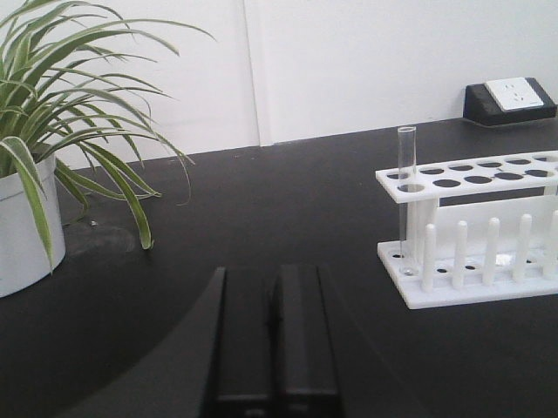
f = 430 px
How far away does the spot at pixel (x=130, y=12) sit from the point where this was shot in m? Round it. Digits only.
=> 0.76
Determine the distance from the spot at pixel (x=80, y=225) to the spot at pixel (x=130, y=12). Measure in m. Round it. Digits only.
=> 0.40
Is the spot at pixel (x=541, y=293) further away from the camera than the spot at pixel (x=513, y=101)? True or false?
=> False
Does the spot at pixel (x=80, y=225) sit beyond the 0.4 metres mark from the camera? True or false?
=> True
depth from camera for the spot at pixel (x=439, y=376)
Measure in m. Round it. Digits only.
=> 0.31
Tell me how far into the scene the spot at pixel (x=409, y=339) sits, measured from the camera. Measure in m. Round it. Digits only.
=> 0.34
